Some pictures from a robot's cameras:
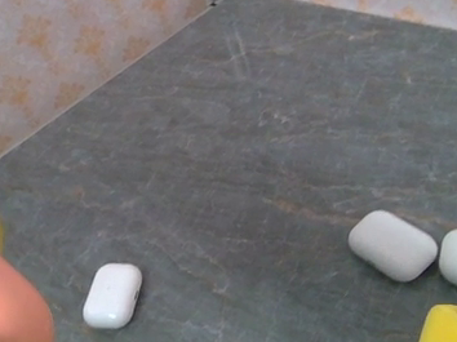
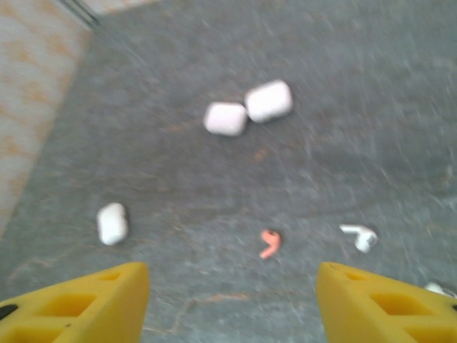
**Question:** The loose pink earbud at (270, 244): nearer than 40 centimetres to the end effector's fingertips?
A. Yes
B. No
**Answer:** A. Yes

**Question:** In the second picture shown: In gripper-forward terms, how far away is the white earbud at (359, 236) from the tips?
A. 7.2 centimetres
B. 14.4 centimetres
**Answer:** B. 14.4 centimetres

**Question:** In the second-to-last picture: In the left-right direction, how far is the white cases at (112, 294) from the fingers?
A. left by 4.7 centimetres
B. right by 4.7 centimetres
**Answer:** A. left by 4.7 centimetres

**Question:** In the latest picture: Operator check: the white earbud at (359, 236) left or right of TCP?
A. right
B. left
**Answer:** A. right

